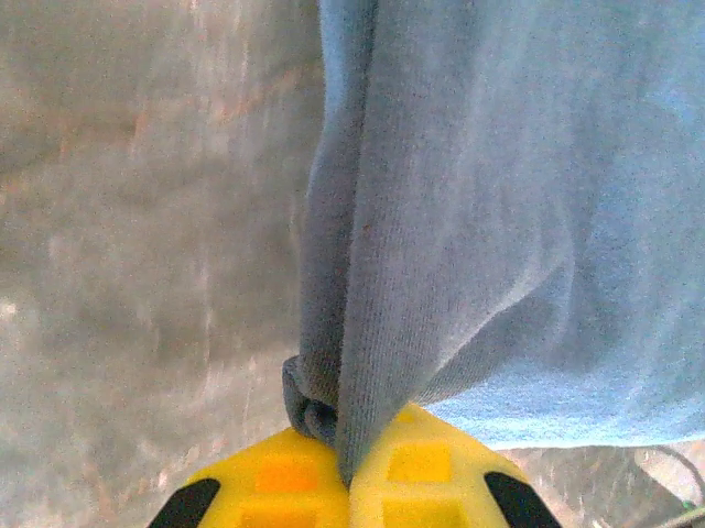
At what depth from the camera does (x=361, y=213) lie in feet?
0.257

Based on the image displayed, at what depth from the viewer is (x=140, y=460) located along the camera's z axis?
10.5 centimetres

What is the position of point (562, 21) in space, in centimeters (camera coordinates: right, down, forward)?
(4.9, -5.6, 9.8)

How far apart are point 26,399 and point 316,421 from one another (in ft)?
0.203

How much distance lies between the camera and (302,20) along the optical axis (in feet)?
0.272

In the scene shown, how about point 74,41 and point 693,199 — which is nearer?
point 74,41

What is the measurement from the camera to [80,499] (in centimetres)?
10.2

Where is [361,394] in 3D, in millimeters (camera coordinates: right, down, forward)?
(3, 22, 74)

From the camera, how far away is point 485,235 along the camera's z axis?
100mm

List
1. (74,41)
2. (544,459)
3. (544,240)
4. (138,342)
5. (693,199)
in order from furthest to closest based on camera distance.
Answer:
(544,459), (693,199), (544,240), (138,342), (74,41)

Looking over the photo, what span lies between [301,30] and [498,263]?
0.220 feet

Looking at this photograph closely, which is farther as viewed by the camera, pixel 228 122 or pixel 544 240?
pixel 544 240

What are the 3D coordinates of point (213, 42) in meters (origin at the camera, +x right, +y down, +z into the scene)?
(-0.024, -0.040, 0.078)

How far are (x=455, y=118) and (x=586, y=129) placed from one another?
49 mm

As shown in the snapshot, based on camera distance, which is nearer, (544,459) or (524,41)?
(524,41)

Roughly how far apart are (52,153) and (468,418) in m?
0.116

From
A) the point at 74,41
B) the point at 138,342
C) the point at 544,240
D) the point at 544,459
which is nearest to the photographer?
the point at 74,41

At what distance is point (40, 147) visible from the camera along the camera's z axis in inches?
2.88

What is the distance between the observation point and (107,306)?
0.088 metres

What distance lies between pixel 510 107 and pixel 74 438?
0.122 meters

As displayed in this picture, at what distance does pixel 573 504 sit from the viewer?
229mm

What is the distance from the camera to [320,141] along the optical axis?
93 millimetres
